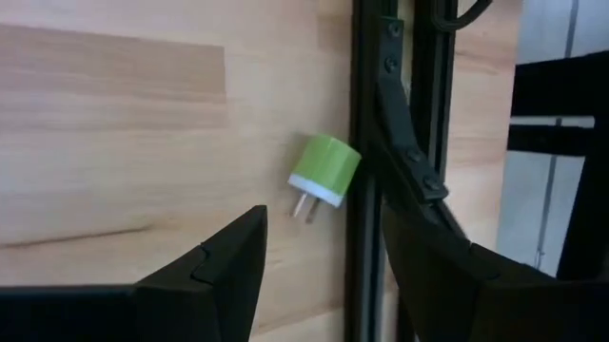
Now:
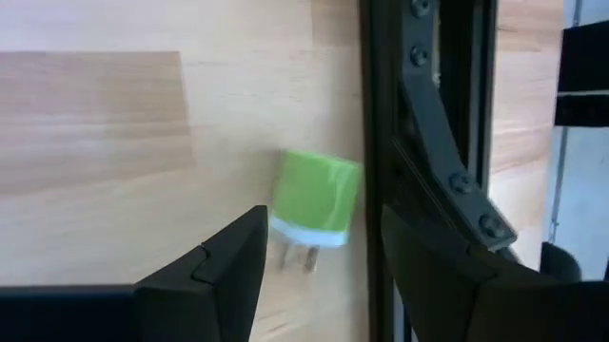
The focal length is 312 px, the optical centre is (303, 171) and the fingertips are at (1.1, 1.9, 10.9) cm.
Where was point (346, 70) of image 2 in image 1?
[340, 72]
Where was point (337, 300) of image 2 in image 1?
[322, 250]
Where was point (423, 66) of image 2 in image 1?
[394, 72]
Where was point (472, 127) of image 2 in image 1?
[432, 125]
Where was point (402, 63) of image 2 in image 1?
[378, 69]
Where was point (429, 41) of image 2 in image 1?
[399, 55]
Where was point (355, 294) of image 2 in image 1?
[335, 248]
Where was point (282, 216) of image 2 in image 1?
[301, 172]
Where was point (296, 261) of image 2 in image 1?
[302, 212]
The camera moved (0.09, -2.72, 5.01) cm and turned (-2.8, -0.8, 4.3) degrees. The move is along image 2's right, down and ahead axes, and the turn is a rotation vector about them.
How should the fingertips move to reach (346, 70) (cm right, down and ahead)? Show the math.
In image 1: (340, 72)
Lens distortion: small
Corrected for the turn = (340, 72) rotated by (2.8, 0.8, -4.3) degrees = (337, 52)
Disparity in y = 52 - 70 = -18 px
Pixels from centre = 52 - 171 = -119 px
Depth = (focal length * move down - pixels from centre * move ahead) / disparity = (312 * (-2.72) - (-119) * 5.01) / (-18) = (-848.64 - (-596.19)) / (-18) = -252.45 / (-18) = 14.0 cm
Right of the camera = (x - centre x) * depth / focal length = (346 - 303) * 14.0 / 312 = 1.9 cm
Down from the camera = (y - centre y) * depth / focal length = (70 - 171) * 14.0 / 312 = -4.5 cm
Offset = (right, down, depth) - fingertips = (1.9, -4.5, 14.0) - (1.1, 1.9, 10.9) = (0.8, -6.4, 3.1) cm
Between the fingers? no
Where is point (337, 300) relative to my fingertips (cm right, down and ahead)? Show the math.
In image 1: (322, 250)
Lens distortion: small
Corrected for the turn = (322, 250) rotated by (2.8, 0.8, -4.3) degrees = (331, 232)
Disparity in y = 232 - 300 = -68 px
Pixels from centre = 232 - 171 = 61 px
Depth = (focal length * move down - pixels from centre * move ahead) / disparity = (312 * (-2.72) - 61 * 5.01) / (-68) = (-848.64 - 305.61) / (-68) = -1154.25 / (-68) = 17.0 cm
Right of the camera = (x - centre x) * depth / focal length = (337 - 303) * 17.0 / 312 = 1.9 cm
Down from the camera = (y - centre y) * depth / focal length = (300 - 171) * 17.0 / 312 = 7.0 cm
Offset = (right, down, depth) - fingertips = (1.9, 7.0, 17.0) - (1.1, 1.9, 10.9) = (0.8, 5.1, 6.1) cm
Between the fingers? no
